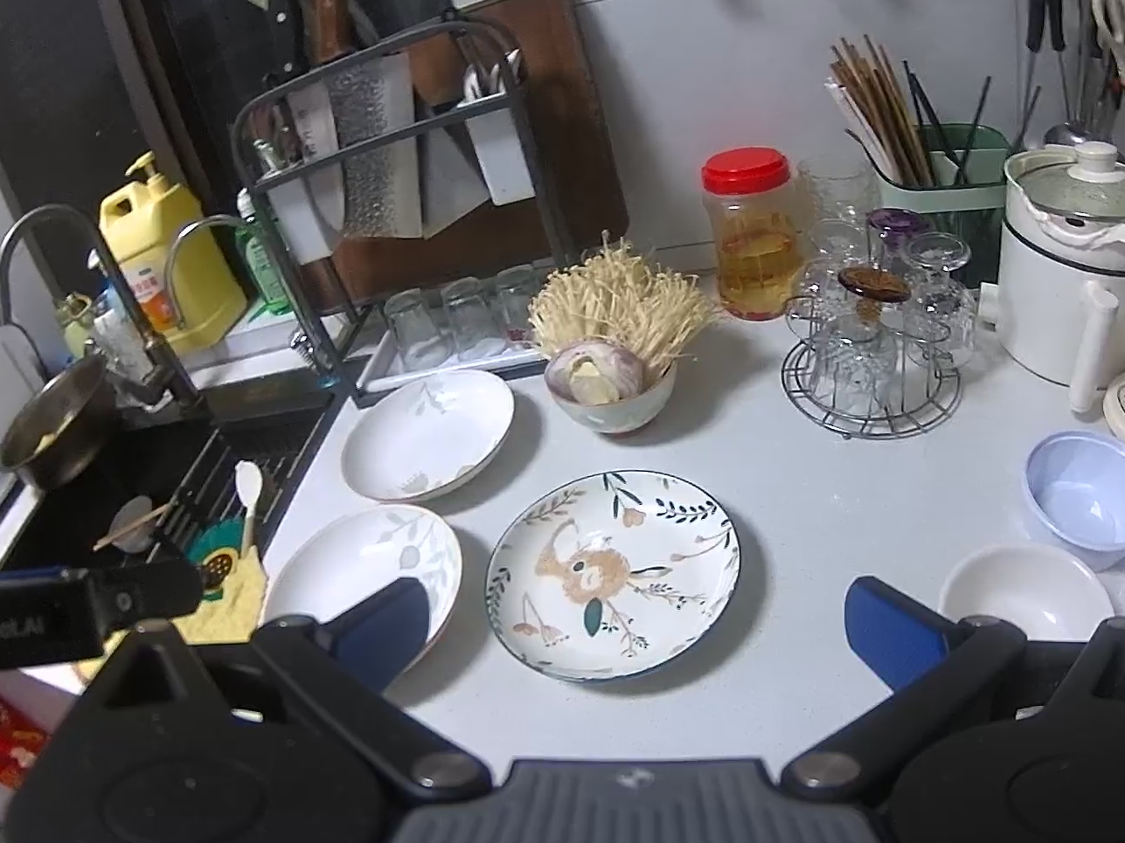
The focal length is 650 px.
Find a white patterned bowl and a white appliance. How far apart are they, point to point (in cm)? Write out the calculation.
White patterned bowl: pixel (620, 567), depth ≈ 47.3 cm
White appliance: pixel (1086, 228), depth ≈ 41.7 cm
Gap in the image plane ≈ 46.4 cm
Depth gap = 47.3 - 41.7 = 5.6 cm
Total distance = √(gap in the image plane² + depth gap²) = √(46.4² + 5.6²) = 46.7 cm
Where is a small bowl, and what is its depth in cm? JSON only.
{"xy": [1032, 587], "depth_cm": 37.0}
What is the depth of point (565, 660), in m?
0.418
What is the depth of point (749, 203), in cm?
62.7
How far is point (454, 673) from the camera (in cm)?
43.6
